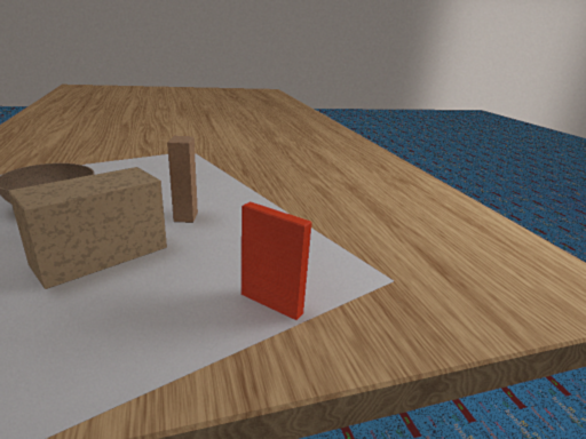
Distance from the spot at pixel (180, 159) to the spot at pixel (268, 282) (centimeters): 15.2 cm
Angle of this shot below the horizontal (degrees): 26 deg
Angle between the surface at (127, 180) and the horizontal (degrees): 1 deg
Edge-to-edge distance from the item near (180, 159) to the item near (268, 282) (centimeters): 11.8 cm
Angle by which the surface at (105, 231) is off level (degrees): 90 deg
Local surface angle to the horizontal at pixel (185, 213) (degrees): 90 deg
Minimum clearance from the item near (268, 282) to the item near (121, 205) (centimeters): 9.0 cm
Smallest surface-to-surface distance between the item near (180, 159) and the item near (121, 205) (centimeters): 2.8 cm
